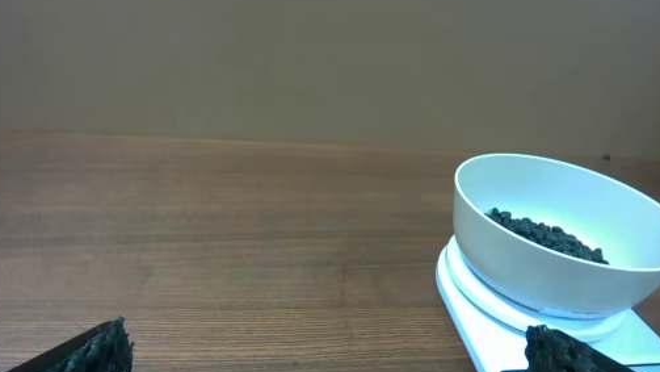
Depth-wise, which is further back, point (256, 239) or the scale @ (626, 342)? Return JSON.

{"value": "point (256, 239)"}

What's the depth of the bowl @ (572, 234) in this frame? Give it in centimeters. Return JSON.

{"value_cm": 38.2}

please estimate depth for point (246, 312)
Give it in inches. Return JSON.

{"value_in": 12.8}

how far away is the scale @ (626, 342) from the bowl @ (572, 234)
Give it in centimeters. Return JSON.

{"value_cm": 10.6}

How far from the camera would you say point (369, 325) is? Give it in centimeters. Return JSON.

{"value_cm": 32.4}

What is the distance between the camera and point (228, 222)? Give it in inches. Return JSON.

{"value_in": 16.8}

